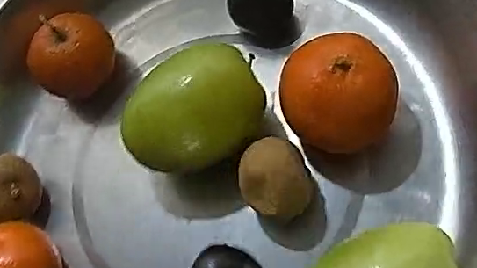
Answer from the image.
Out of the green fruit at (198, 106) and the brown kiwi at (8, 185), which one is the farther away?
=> the brown kiwi
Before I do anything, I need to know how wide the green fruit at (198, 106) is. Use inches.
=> 1.9 in
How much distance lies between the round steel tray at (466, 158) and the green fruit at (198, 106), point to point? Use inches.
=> 3.6 in
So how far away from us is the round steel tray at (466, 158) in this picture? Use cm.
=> 16.5 cm
